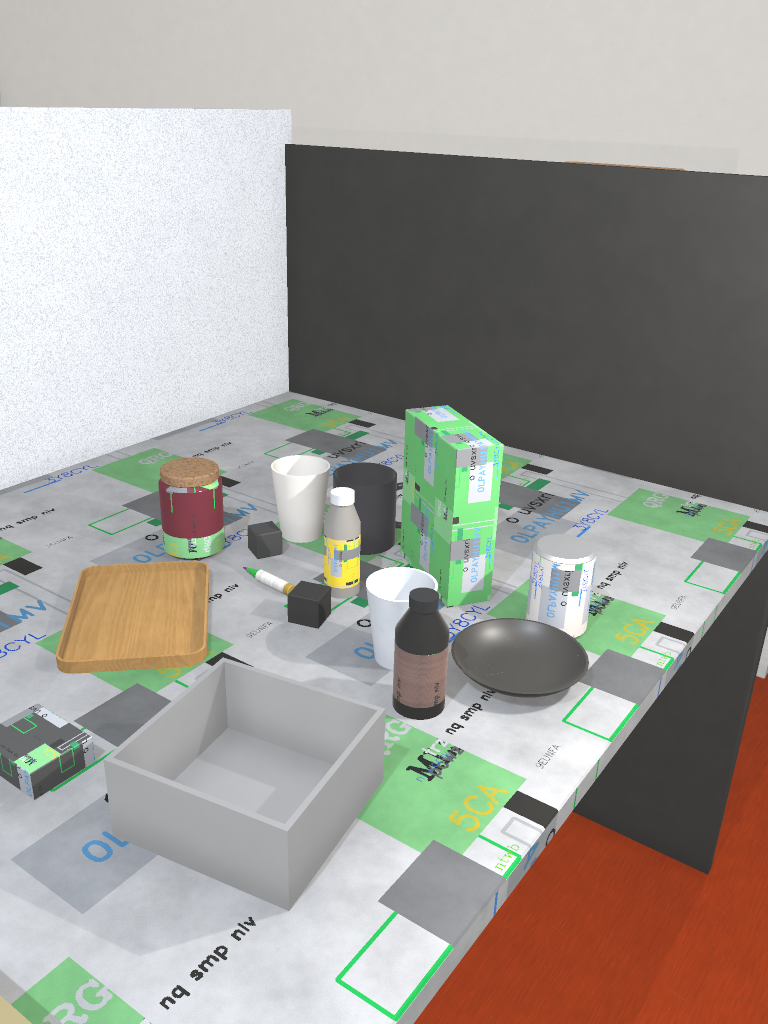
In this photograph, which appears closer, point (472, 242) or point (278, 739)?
point (278, 739)

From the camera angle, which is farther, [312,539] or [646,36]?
[646,36]

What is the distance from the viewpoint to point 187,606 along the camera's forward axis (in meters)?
1.139

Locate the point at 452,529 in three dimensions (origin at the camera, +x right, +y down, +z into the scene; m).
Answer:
(0.083, 0.021, 1.112)

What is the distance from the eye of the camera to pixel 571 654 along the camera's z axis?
1038mm

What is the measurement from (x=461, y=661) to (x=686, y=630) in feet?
1.003

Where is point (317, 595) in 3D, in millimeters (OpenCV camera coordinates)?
(-80, 101, 1101)

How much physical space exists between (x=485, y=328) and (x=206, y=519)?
685 mm

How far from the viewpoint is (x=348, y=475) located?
1.321 m

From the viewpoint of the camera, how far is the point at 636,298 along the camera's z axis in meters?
1.472

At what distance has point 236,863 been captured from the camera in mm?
730

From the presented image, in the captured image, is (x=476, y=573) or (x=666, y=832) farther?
(x=666, y=832)

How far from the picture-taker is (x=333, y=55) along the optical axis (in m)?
4.159

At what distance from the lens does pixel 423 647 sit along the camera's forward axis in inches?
35.91

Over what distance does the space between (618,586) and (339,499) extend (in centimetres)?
39.8

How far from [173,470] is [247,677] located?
432 mm

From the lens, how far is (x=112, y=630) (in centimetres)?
108.4
